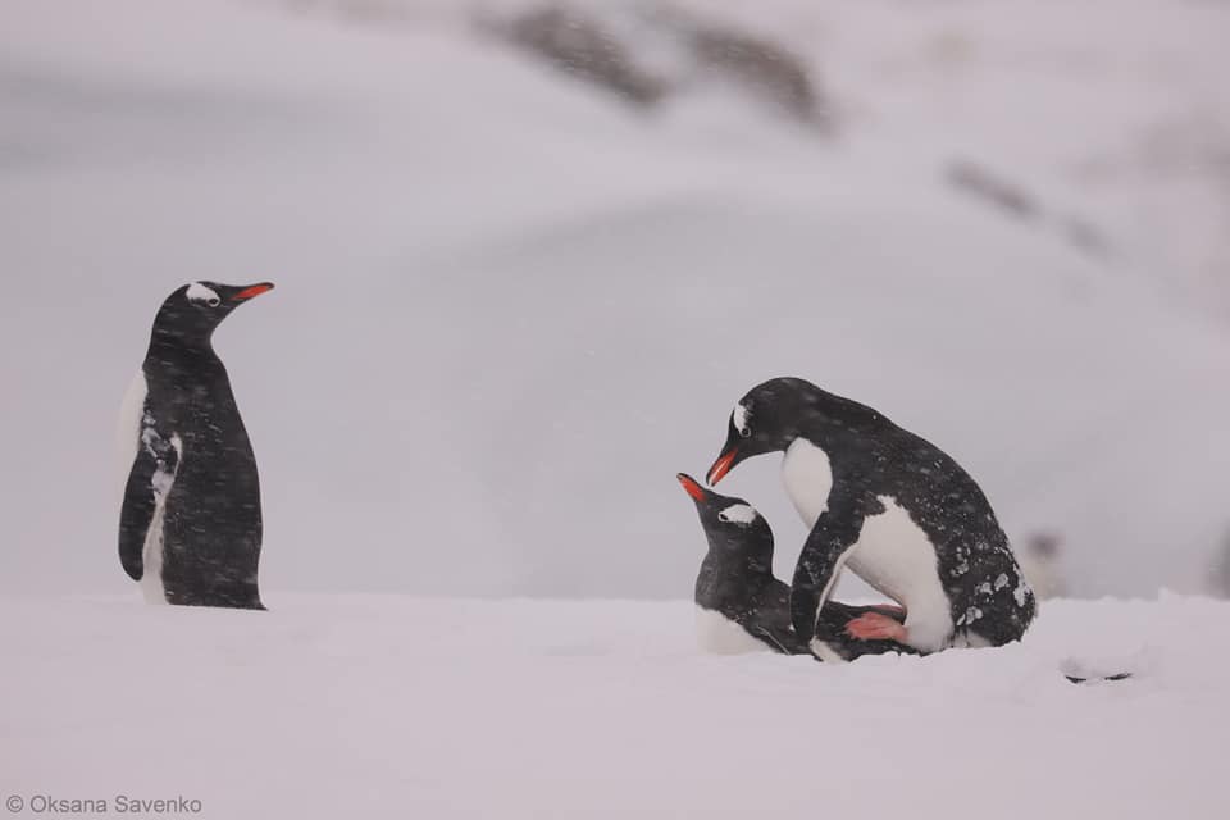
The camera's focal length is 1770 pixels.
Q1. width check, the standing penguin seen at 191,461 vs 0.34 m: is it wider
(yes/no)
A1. no

